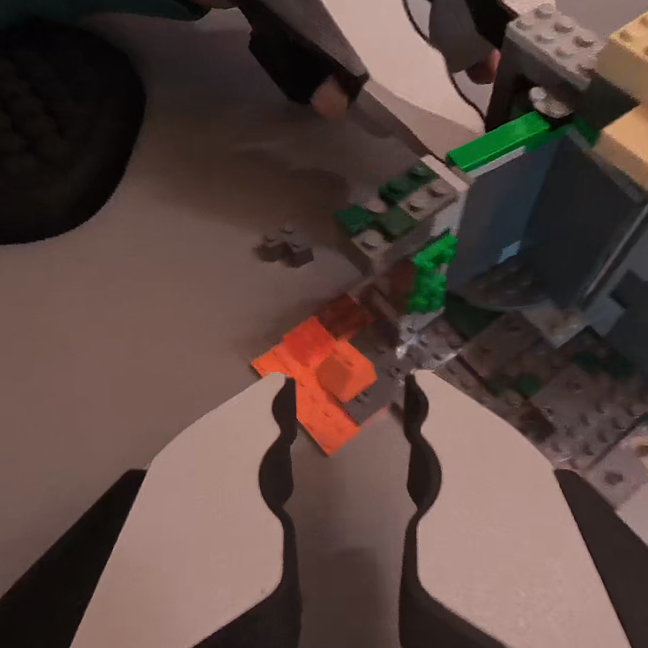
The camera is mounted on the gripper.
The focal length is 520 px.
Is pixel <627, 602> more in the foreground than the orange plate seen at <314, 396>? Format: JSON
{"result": true}
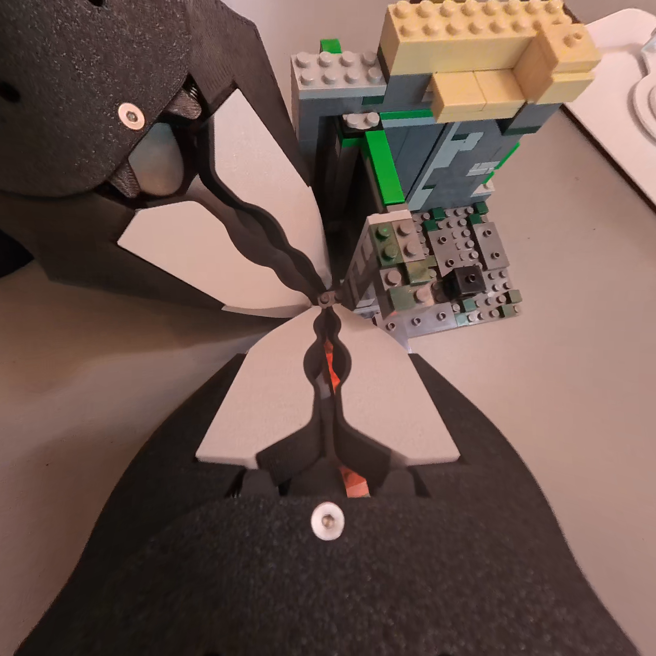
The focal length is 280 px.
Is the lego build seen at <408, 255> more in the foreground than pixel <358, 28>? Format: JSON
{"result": true}
